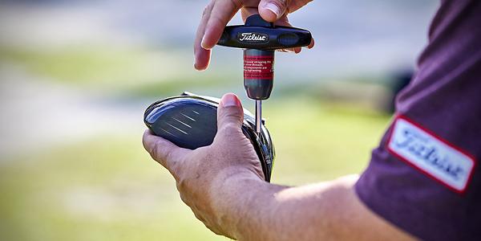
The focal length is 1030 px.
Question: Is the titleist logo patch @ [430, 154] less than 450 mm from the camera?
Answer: no

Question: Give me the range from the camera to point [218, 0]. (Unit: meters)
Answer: approximately 1.063 m

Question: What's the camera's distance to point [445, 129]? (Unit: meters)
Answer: approximately 0.772 m

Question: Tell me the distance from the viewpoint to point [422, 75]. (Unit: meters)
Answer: approximately 0.784 m

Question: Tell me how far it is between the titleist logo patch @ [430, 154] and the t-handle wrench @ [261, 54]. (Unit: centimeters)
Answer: approximately 27.4 cm

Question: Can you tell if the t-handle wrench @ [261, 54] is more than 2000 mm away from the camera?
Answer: no

